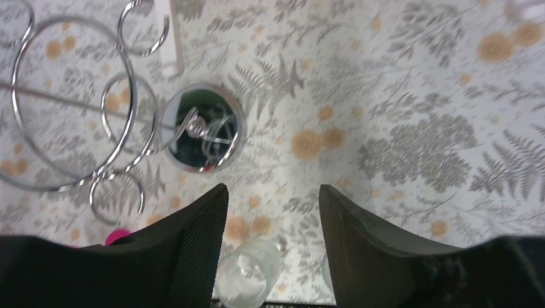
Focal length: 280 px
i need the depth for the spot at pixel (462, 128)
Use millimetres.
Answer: Estimated at 370 mm.
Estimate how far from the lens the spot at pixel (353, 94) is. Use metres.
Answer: The depth is 0.405 m.
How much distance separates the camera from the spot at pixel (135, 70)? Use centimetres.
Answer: The spot at pixel (135, 70) sits about 49.7 cm away.
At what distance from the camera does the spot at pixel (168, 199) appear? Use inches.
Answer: Roughly 18.5 in.
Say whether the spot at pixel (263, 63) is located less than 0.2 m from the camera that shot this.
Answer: No
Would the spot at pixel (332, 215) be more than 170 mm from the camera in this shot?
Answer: No
